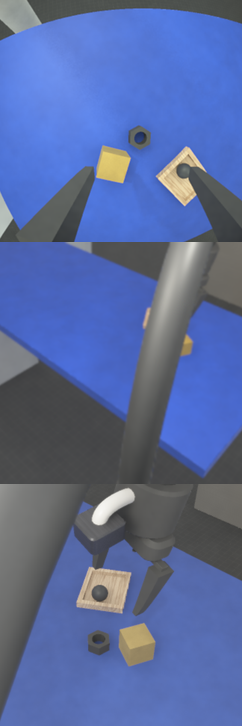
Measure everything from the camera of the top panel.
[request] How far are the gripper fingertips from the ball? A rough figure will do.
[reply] 153 millimetres
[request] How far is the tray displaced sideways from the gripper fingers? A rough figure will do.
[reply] right 79 millimetres
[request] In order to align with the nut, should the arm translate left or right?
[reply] right
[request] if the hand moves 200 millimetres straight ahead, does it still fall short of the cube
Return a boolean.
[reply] false
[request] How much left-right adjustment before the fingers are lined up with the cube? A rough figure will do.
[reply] left 35 millimetres
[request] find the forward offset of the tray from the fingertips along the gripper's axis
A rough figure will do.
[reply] 136 millimetres
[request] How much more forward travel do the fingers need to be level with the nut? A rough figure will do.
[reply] 126 millimetres
